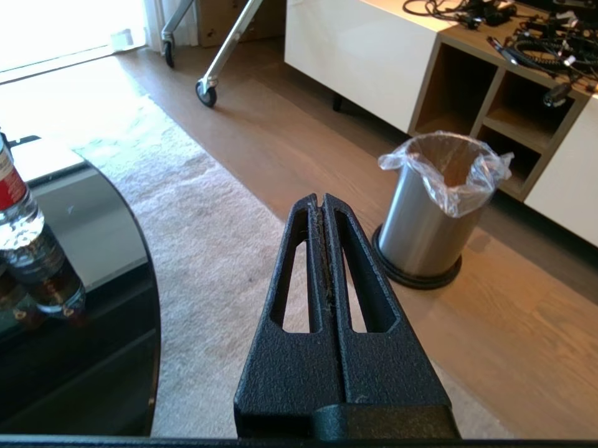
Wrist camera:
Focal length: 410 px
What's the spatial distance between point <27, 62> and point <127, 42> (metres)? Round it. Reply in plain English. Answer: Close to 0.4 m.
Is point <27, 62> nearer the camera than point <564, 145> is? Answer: Nope
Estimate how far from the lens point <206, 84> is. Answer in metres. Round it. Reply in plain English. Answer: 1.5 m, roughly.
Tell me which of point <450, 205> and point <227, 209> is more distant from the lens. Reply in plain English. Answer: That would be point <227, 209>.
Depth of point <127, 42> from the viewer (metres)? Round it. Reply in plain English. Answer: 1.9 m or so.
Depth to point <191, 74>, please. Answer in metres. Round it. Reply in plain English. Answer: It's 1.7 m away.
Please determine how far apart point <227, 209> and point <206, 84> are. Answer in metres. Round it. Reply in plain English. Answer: Looks like 0.6 m.
